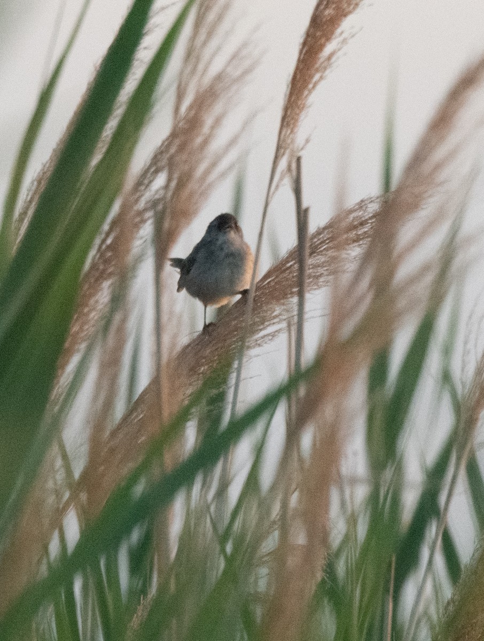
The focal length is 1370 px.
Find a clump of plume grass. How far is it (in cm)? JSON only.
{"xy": [230, 329], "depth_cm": 106.0}
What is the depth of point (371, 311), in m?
0.761
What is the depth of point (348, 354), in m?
0.748
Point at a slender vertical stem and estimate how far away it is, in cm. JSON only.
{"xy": [161, 391], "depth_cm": 90.4}
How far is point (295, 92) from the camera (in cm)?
98.3
